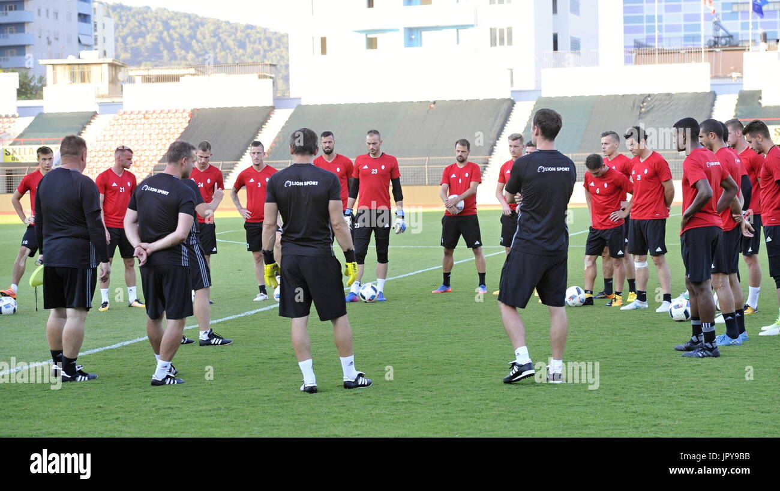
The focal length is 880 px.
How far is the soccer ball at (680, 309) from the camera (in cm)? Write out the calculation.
Edges: (679, 297), (679, 321)
Actual span ≈ 29.6 cm
Span in the image = 321 - 297 = 24 px
Depth = focal length · actual span / span in the image = 880 · 29.6 / 24 = 1085.3 cm
